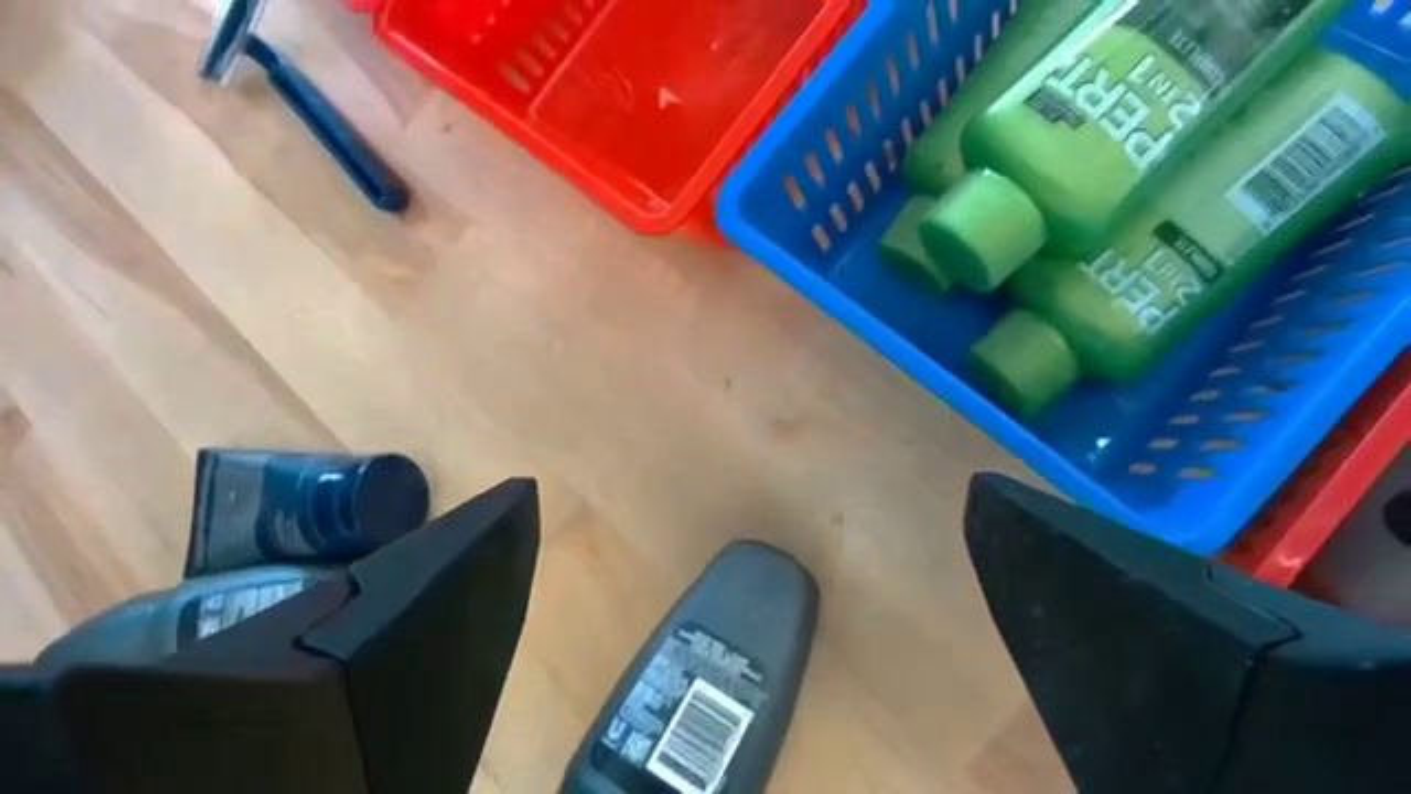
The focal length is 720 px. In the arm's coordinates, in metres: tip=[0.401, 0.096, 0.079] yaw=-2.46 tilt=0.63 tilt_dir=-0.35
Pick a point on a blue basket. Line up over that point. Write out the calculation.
Blue basket: at (1169, 451)
Going straight down, the gripper lands at: (859, 516)
Offset right in the image: about 0.069 m
Offset up in the image: about 0.014 m
Image right, in the arm's axes = (cos(yaw), sin(yaw)) = (cos(-2.46), sin(-2.46)) = (-0.777, -0.630)
Image up, in the arm's axes = (-sin(yaw), cos(yaw)) = (0.630, -0.777)
Move = offset right * image right + offset up * image up = 0.069 * (-0.777, -0.630) + 0.014 * (0.630, -0.777) = (-0.045, -0.054) m
Target = tip + move = (0.401, 0.096) + (-0.045, -0.054) = (0.356, 0.042) m
Length of the move = sqrt((-0.045)^2 + (-0.054)^2) = 0.070 m
Lined up before the move (within 0.02 m)? 0.070 >= 0.02, so no
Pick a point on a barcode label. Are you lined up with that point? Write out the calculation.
Barcode label: at (688, 762)
Going straight down, the gripper lands at: (859, 516)
Offset right in the image: about -0.033 m
Offset up in the image: about -0.054 m
Image right, in the arm's axes = (cos(yaw), sin(yaw)) = (cos(-2.46), sin(-2.46)) = (-0.777, -0.630)
Image up, in the arm's axes = (-sin(yaw), cos(yaw)) = (0.630, -0.777)
Move = offset right * image right + offset up * image up = -0.033 * (-0.777, -0.630) + (-0.054) * (0.630, -0.777) = (-0.008, 0.063) m
Target = tip + move = (0.401, 0.096) + (-0.008, 0.063) = (0.393, 0.159) m
Length of the move = sqrt((-0.008)^2 + 0.063^2) = 0.064 m
Lined up (within 0.02 m)? 0.064 >= 0.02, so no
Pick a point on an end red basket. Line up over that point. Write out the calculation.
End red basket: at (1275, 548)
Going straight down, the gripper lands at: (859, 516)
Offset right in the image: about 0.074 m
Offset up in the image: about -0.005 m
Image right, in the arm's axes = (cos(yaw), sin(yaw)) = (cos(-2.46), sin(-2.46)) = (-0.777, -0.630)
Image up, in the arm's axes = (-sin(yaw), cos(yaw)) = (0.630, -0.777)
Move = offset right * image right + offset up * image up = 0.074 * (-0.777, -0.630) + (-0.005) * (0.630, -0.777) = (-0.061, -0.043) m
Target = tip + move = (0.401, 0.096) + (-0.061, -0.043) = (0.340, 0.053) m
Length of the move = sqrt((-0.061)^2 + (-0.043)^2) = 0.075 m
Lined up before the move (within 0.02 m)? 0.075 >= 0.02, so no
